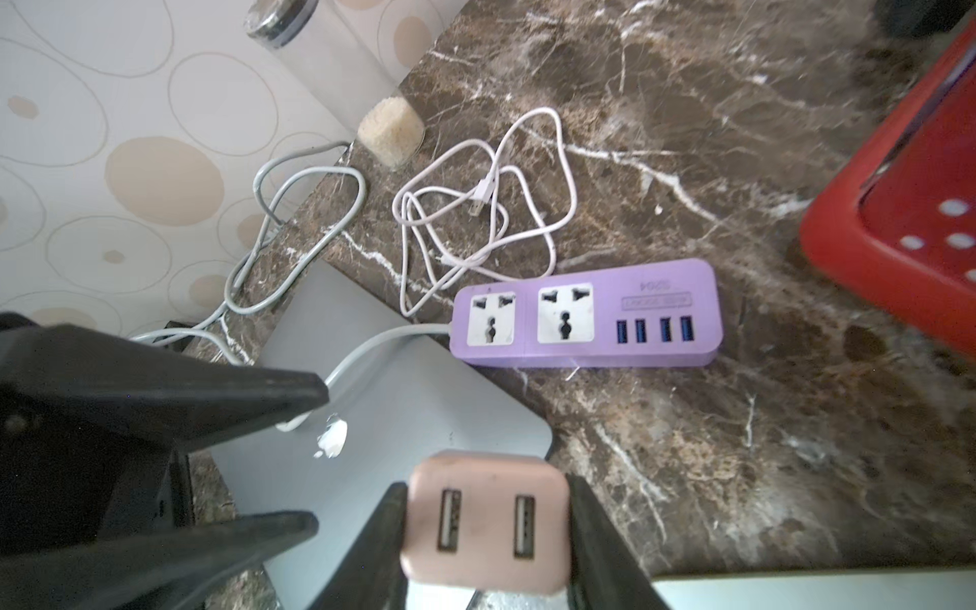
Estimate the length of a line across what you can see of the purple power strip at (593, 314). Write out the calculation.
Actual span: about 15.7 cm
Endpoints: (452, 319), (719, 311)
Apparent span = sqrt((719 - 452)^2 + (319 - 311)^2) = 267 px
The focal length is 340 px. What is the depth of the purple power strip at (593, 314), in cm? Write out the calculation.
Depth = focal length * actual span / apparent span = 340 * 15.7 / 267 = 20.0 cm
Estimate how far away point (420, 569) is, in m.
0.078
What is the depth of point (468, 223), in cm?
30.7
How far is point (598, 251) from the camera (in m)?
0.243
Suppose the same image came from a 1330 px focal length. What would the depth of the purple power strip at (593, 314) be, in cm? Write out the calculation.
Depth = focal length * actual span / apparent span = 1330 * 15.7 / 267 = 78.2 cm
